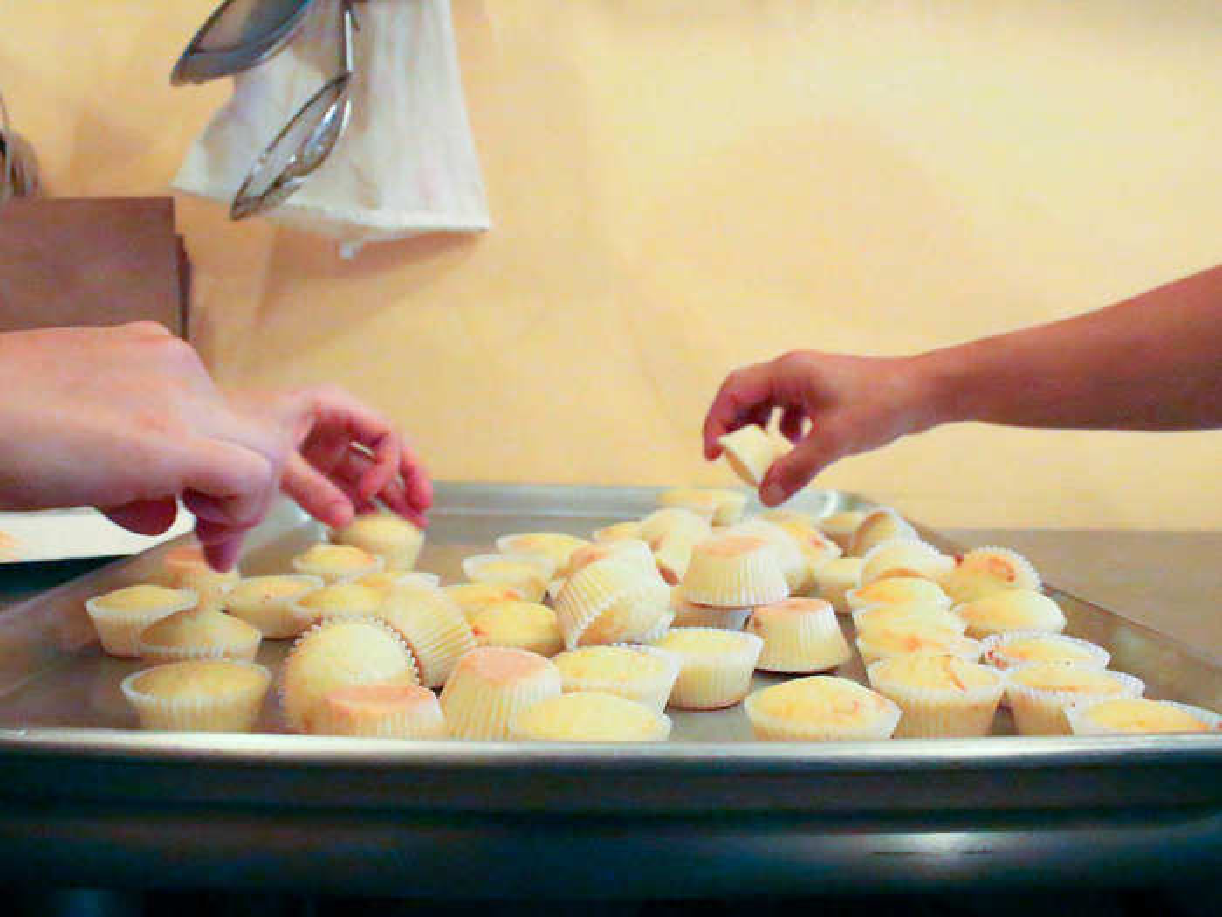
* **the cupcake with cracked top at (821,711) observed depth:** 21 inches
* **point (954,579) distance to camera:** 27 inches
* **point (1212,289) observed depth:** 23 inches
* **camera range to the cupcake at (589,720):** 20 inches
* **point (386,659) distance from viewpoint:** 22 inches
* **point (479,704) depth (from camera):** 21 inches
